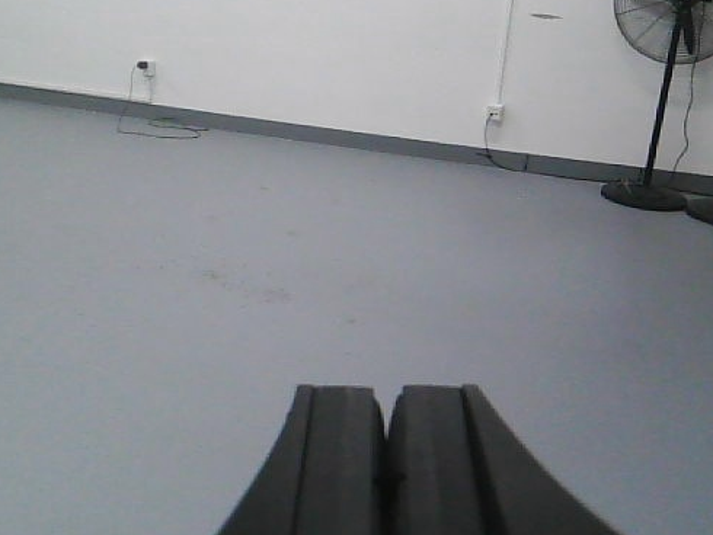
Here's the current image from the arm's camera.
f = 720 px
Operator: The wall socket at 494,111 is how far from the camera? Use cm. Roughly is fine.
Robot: That's 374 centimetres.
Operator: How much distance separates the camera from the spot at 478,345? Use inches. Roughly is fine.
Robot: The depth is 80 inches.
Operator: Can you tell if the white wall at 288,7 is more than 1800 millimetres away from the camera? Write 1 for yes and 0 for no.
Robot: 1
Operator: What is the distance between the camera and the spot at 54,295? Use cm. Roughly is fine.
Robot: Somewhere near 217 centimetres.
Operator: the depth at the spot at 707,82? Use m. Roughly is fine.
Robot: Roughly 3.42 metres.
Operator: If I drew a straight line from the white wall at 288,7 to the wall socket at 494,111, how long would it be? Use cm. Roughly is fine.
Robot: The distance is about 124 centimetres.
